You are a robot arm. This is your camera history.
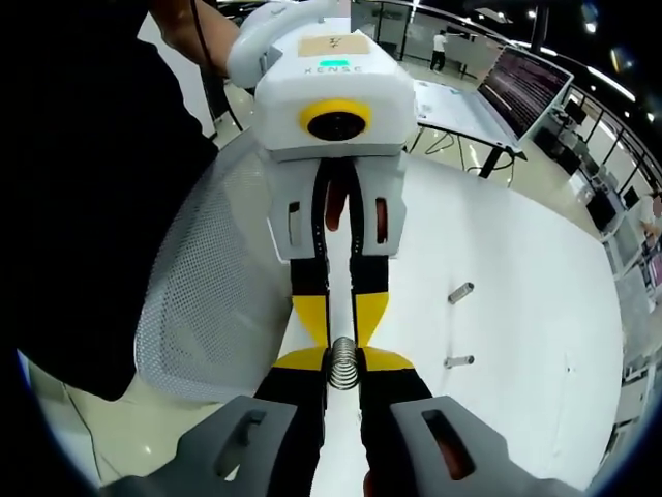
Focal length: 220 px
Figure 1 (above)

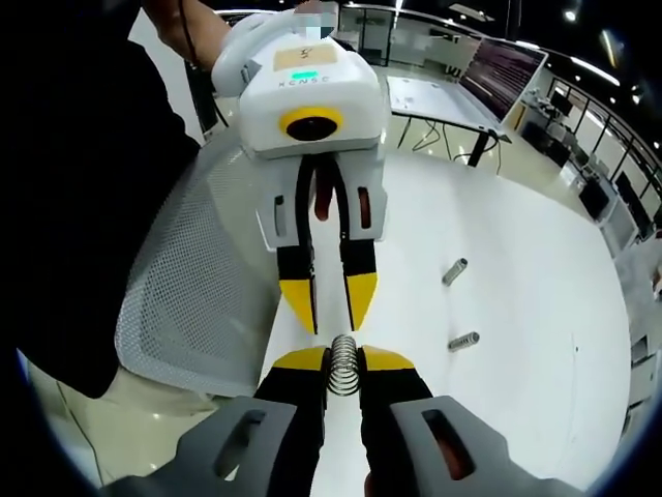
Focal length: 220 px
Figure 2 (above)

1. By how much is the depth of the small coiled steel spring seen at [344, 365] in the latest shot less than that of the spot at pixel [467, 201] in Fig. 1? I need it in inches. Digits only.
12.1
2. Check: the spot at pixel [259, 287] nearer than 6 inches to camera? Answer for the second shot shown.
No
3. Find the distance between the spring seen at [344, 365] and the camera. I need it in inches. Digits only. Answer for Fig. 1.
4.2
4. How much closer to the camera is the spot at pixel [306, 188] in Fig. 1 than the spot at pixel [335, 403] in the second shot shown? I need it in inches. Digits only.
3.4
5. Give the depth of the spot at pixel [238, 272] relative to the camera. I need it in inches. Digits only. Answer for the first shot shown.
10.2
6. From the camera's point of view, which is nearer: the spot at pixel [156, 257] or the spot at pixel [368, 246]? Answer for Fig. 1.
spot at pixel [368, 246]
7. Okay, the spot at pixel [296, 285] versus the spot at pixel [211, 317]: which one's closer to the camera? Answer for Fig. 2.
spot at pixel [296, 285]
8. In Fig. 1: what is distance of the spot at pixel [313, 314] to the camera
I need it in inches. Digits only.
5.1
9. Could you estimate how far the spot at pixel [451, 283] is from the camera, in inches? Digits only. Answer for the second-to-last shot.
12.5
